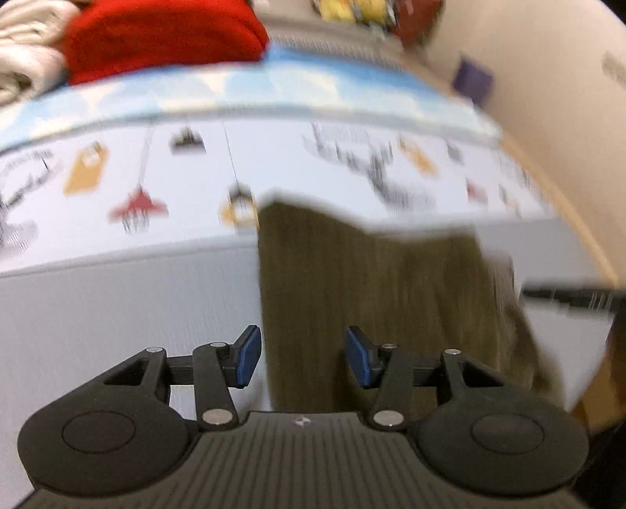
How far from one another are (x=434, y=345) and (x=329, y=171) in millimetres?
306

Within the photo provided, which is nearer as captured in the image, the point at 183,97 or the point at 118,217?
the point at 118,217

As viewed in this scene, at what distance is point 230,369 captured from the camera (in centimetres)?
9.1

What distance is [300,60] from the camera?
0.798 m

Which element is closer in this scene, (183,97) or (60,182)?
(60,182)

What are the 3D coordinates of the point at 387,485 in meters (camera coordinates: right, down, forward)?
(0.015, 0.040, 0.040)

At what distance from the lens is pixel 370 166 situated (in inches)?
18.78

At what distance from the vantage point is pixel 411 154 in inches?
21.61

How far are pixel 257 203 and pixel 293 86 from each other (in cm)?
46.2

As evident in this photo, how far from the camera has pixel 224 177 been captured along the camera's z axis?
0.380 metres

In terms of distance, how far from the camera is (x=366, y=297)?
0.248 meters

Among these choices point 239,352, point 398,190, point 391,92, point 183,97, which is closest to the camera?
point 239,352

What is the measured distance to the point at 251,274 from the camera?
0.296 metres

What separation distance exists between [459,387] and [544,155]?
1.451 metres

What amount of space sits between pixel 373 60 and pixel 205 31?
0.887 metres

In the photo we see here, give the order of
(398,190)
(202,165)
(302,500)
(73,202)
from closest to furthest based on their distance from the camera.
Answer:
(302,500) → (73,202) → (202,165) → (398,190)

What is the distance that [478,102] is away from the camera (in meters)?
1.147

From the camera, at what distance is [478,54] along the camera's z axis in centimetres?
107.1

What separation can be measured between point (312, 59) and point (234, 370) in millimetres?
1076

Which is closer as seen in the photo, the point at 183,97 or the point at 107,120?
the point at 107,120

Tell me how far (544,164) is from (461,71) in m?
0.605

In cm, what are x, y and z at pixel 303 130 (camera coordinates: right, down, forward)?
(-0.3, -24.5, 50.8)

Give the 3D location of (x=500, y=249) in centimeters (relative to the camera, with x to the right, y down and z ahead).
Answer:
(34.2, -2.1, 42.9)
